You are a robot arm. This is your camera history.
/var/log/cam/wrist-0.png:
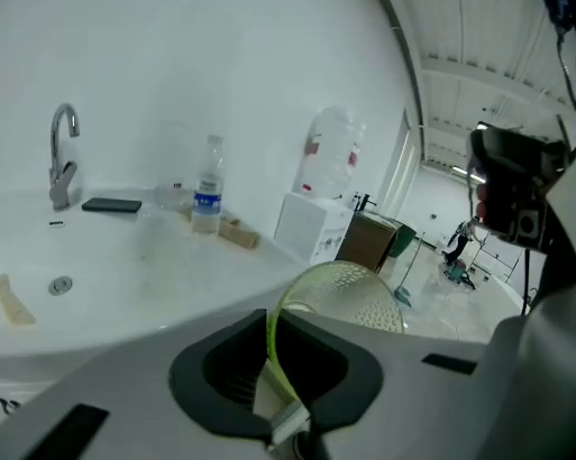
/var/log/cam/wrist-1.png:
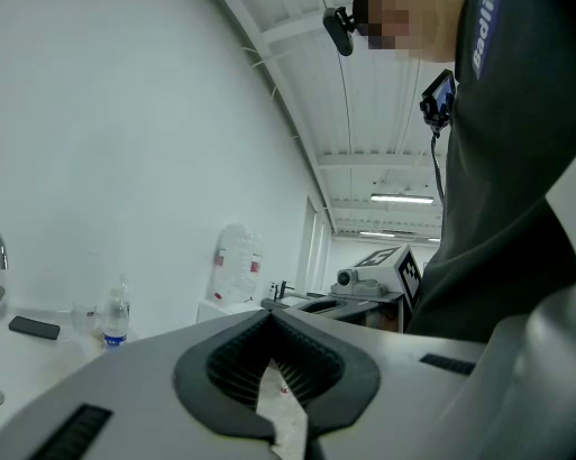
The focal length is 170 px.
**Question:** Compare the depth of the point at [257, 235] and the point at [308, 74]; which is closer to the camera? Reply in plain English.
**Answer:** Pretty sure it's the point at [257, 235].

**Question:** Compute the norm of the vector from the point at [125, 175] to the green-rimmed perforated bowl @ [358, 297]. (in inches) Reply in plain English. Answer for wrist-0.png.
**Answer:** Approximately 25.2 inches.

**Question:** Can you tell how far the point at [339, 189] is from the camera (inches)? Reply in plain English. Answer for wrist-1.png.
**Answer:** It's about 149.1 inches away.

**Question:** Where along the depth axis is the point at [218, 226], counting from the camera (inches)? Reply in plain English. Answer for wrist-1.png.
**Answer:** It's 38.5 inches away.

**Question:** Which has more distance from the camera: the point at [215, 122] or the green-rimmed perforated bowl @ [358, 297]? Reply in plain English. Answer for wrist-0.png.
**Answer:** I think the point at [215, 122].

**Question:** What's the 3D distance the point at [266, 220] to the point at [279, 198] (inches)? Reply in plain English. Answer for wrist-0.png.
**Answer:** The distance is about 5.5 inches.

